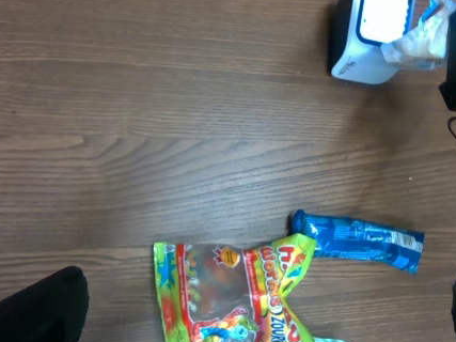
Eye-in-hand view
- State whether the packet near column 224, row 284 appears left or right of the gripper.
- left
- How far away from the fingertips is the blue wrapper near column 352, row 238?
- 34.5 centimeters
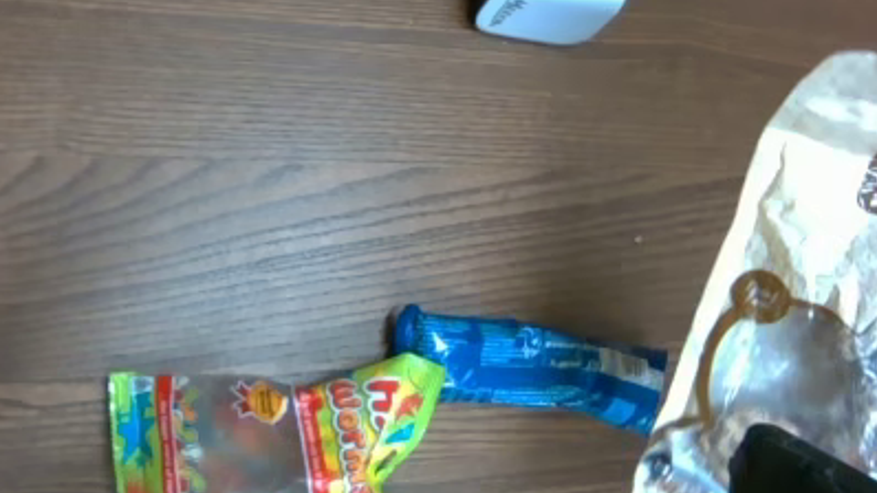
- State whether the blue packet appears left or right of the gripper.
- right
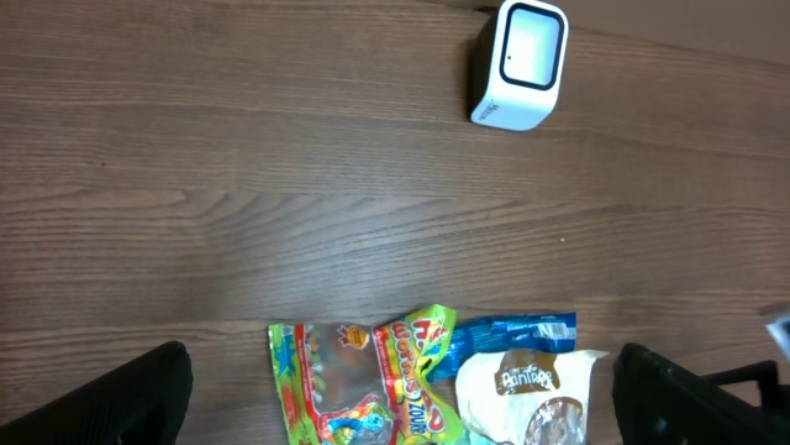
- State whether the blue packet near column 544, row 331 appears left or right of the gripper.
- right
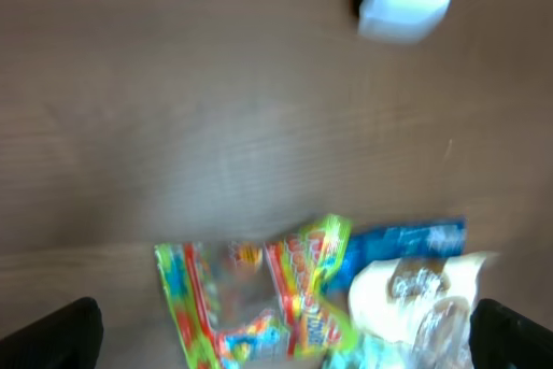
- State whether the blue packet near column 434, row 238 appears left or right of the gripper.
- right
